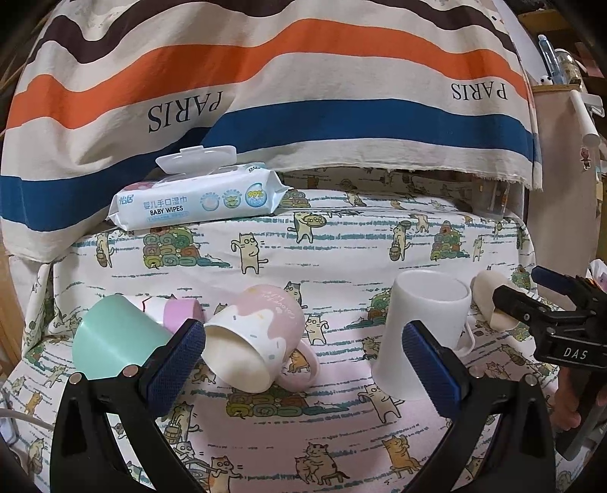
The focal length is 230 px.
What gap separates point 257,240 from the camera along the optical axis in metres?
0.265

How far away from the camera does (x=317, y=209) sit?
32.8cm

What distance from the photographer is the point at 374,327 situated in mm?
307

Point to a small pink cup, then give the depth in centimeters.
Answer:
(182, 309), 22.9 centimeters

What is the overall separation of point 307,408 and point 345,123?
360 mm

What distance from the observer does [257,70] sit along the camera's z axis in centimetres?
25.8

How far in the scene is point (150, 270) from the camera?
9.73 inches

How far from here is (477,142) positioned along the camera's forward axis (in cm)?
30.0

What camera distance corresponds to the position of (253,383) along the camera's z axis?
0.641 feet

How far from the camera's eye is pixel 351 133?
30.6cm

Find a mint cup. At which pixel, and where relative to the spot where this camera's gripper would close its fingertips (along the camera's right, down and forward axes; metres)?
(114,341), offset (-0.145, 0.033, -0.003)

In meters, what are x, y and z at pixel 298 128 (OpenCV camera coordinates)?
(-0.005, -0.181, 0.304)

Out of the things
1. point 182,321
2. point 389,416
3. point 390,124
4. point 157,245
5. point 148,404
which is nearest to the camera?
point 148,404

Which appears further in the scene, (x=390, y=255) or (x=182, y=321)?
(x=390, y=255)

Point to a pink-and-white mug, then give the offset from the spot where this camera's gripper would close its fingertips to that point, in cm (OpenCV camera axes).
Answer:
(254, 341), offset (-3.7, 3.4, 4.2)

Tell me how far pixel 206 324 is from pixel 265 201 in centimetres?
14.3

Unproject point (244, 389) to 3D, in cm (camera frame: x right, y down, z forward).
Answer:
(-5.6, 13.3, 19.6)

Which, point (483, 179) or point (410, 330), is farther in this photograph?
point (483, 179)

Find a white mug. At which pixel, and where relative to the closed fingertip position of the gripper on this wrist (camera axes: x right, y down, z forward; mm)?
[431,310], offset (99, 8, 24)

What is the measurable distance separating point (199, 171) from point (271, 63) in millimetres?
181

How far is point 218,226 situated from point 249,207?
0.042 m
